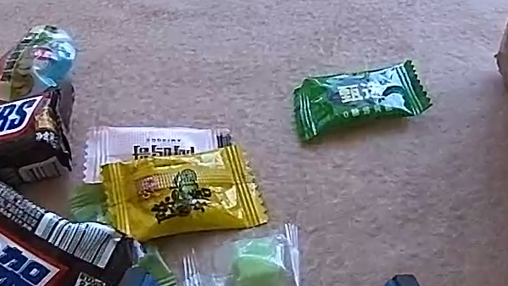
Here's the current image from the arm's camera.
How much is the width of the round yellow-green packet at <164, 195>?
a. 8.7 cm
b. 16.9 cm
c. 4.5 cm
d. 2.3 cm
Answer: d
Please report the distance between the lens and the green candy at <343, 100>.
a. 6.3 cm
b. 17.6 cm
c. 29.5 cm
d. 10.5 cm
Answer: b
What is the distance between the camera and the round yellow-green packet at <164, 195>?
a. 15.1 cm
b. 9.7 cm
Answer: a
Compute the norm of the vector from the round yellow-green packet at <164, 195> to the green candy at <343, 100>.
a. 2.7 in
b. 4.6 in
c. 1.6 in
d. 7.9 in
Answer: a
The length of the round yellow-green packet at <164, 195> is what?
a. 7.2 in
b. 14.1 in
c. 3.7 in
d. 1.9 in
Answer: d
